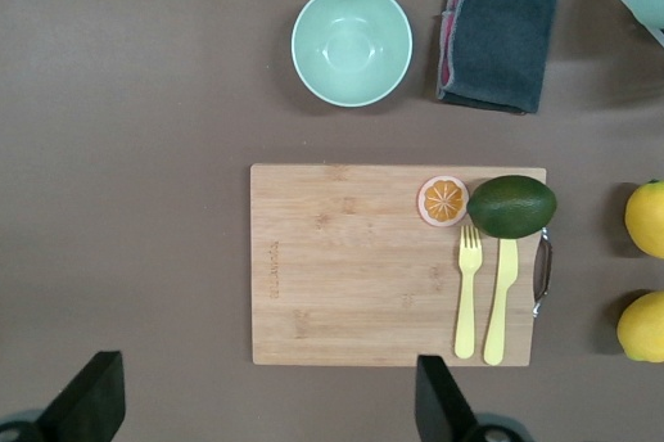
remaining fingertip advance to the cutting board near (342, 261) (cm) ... 39.7
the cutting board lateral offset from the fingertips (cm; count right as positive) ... 5.4
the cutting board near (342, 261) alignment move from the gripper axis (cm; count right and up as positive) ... (5.4, -7.3)
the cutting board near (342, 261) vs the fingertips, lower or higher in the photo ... higher
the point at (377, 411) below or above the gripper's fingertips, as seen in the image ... below
